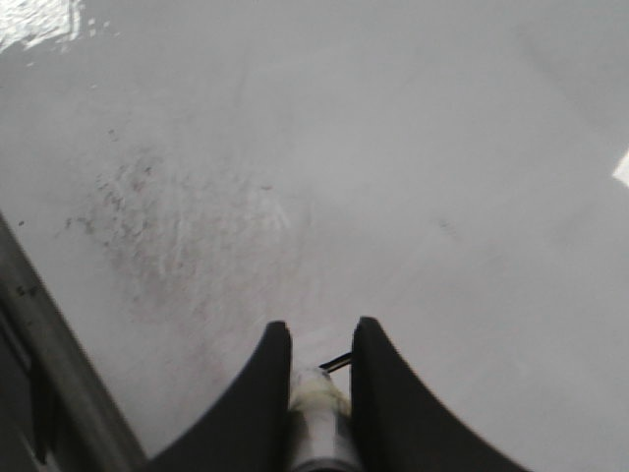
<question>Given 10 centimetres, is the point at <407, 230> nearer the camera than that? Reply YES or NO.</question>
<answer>NO</answer>
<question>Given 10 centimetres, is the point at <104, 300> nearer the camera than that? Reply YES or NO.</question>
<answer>NO</answer>
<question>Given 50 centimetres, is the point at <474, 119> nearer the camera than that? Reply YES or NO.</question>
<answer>YES</answer>
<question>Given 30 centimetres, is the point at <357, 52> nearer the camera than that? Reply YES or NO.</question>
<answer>YES</answer>
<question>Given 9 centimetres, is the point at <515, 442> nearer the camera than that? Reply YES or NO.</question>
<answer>NO</answer>
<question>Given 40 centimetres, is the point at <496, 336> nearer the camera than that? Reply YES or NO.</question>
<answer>YES</answer>
